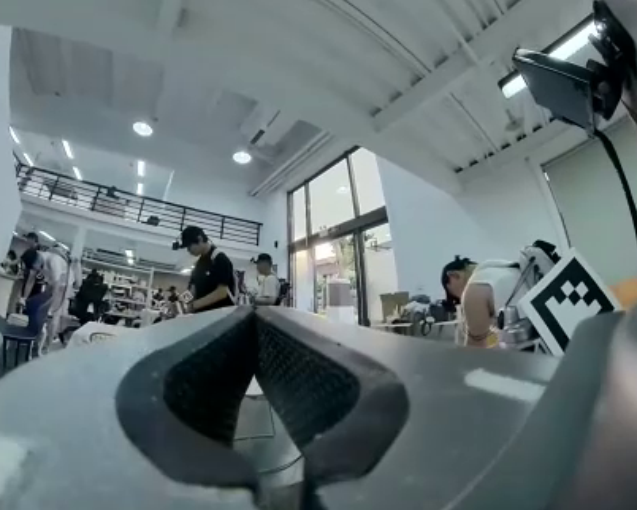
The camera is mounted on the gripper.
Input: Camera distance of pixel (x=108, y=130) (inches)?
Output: The depth is 173.1 in.
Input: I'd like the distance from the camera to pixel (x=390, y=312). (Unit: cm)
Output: The camera is 364.2 cm from pixel (x=390, y=312).
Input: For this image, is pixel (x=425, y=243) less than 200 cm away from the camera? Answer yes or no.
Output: No.
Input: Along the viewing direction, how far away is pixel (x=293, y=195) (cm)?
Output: I'd say 710.7 cm.
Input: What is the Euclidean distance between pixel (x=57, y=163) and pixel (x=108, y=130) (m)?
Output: Straight line: 2.374 m.
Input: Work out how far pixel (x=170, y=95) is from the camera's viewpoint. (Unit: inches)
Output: Approximately 165.6 in.
